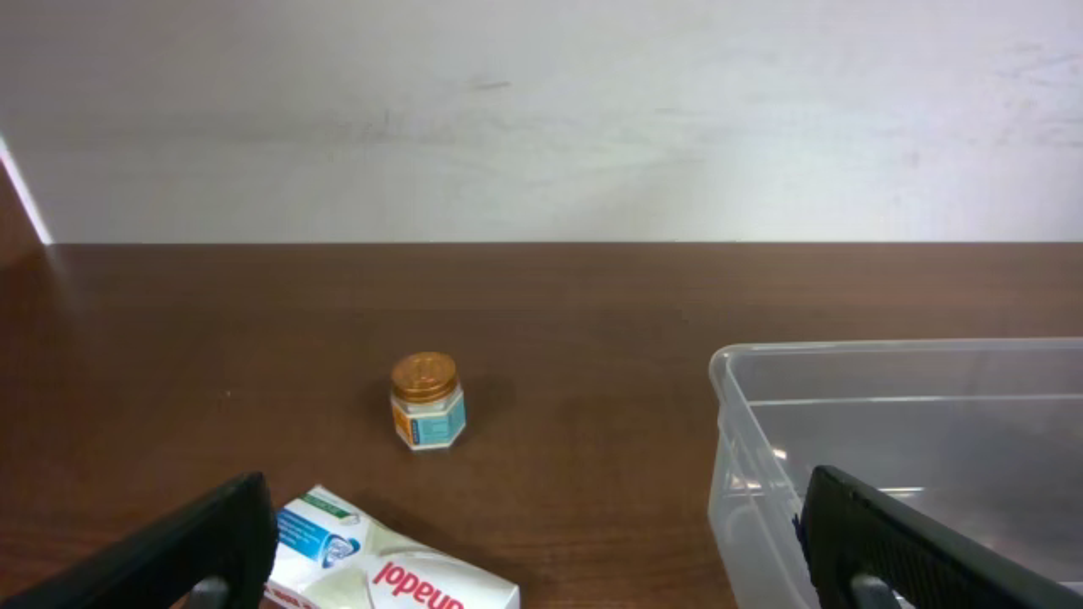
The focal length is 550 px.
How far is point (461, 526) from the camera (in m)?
0.30
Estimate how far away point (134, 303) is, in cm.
50.8
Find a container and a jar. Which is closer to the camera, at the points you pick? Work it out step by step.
Container: at (945, 416), depth ≈ 28.8 cm
Jar: at (427, 391), depth ≈ 32.3 cm
Compare the depths: 28.8 < 32.3
Closer: container
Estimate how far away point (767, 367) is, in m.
0.27
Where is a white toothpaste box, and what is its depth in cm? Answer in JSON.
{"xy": [351, 565], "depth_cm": 23.8}
